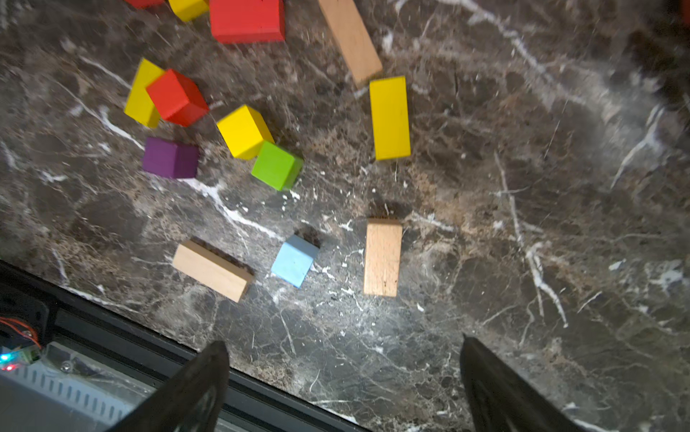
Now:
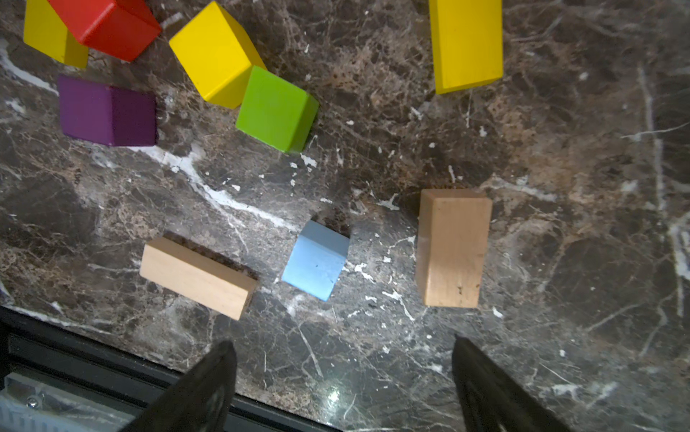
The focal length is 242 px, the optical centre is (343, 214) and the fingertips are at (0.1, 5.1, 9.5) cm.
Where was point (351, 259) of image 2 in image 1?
[320, 263]
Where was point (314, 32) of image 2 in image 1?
[303, 119]
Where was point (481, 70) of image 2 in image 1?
[397, 150]
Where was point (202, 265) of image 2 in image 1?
[216, 261]
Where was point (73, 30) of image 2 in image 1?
[160, 110]
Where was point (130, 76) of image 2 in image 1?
[185, 135]
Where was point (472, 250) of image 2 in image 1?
[391, 257]
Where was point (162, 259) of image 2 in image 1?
[190, 255]
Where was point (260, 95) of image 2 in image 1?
[267, 157]
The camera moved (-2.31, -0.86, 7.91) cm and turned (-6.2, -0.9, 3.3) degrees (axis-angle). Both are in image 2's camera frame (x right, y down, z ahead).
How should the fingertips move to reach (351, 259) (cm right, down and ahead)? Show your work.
In image 1: (320, 263)
Lens distortion: small
Without the rotation = (320, 263) rotated by (6.2, 0.9, -3.3) degrees = (326, 237)
Parallax in x = 326 − 351 = -25 px
Pixels from centre = 326 − 343 = -17 px
Depth = (focal length × move right − pixels from centre × move ahead) / parallax = (242 × (-2.31) − (-17) × 7.91) / (-25) = (-559.02 − (-134.47)) / (-25) = -424.55 / (-25) = 17.0 cm
Right of the camera ≈ 0.6 cm
Down from the camera ≈ 3.0 cm
From the fingertips = (right, down, depth) − fingertips = (0.6, 3.0, 17.0) − (0.1, 5.1, 9.5) = (0.5, -2.1, 7.5) cm
Between the fingers? no
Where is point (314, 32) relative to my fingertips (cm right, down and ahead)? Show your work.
In image 1: (303, 119)
Lens distortion: small
Without the rotation = (303, 119) rotated by (6.2, 0.9, -3.3) degrees = (299, 90)
Parallax in y = 90 − 32 = 58 px
Pixels from centre = 90 − 214 = -124 px
Depth = (focal length × move down − pixels from centre × move ahead) / parallax = (242 × (-0.86) − (-124) × 7.91) / 58 = (-208.12 − (-980.84)) / 58 = 772.72 / 58 = 13.3 cm
Right of the camera ≈ -1.6 cm
Down from the camera ≈ -9.3 cm
From the fingertips = (right, down, depth) − fingertips = (-1.6, -9.3, 13.3) − (0.1, 5.1, 9.5) = (-1.7, -14.4, 3.8) cm
Between the fingers? no
